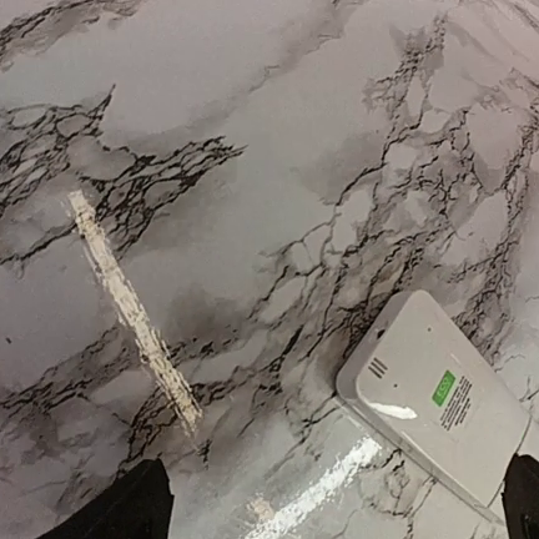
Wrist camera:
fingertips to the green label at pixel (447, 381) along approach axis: 7.1cm.
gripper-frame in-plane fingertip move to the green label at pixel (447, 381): 4.7cm to the right / 2.5cm down.
